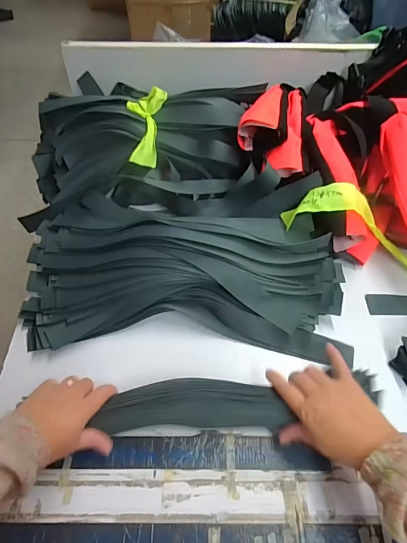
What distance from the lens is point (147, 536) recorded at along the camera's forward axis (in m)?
0.429

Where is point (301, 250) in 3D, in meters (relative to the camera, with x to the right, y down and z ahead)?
(0.163, -0.035, 0.627)

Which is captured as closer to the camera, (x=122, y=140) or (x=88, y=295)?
(x=88, y=295)

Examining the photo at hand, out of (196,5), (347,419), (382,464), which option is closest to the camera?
(382,464)

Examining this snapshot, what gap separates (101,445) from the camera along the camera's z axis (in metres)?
0.457

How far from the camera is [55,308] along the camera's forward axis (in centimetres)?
57.6

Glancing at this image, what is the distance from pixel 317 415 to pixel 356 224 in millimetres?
318

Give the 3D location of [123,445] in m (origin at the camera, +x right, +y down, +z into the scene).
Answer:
(-0.103, 0.224, 0.488)

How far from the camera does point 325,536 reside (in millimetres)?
429

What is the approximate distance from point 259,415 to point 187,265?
237 millimetres

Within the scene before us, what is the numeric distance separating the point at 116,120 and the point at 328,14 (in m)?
1.472

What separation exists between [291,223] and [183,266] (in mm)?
210

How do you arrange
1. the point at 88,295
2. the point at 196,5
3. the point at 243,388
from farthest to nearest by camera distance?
the point at 196,5 > the point at 88,295 > the point at 243,388

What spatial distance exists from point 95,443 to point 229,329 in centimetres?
24.5

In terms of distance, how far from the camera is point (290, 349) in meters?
0.573

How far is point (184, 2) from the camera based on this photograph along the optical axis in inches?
82.80

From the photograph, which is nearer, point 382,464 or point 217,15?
point 382,464

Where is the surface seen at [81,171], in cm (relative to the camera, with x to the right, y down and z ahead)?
(-22.9, -18.7, 70.6)

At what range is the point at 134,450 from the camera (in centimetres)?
48.5

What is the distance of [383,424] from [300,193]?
0.389 meters

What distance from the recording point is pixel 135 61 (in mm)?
804

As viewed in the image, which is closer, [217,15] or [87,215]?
[87,215]

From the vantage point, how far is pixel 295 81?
2.656 ft
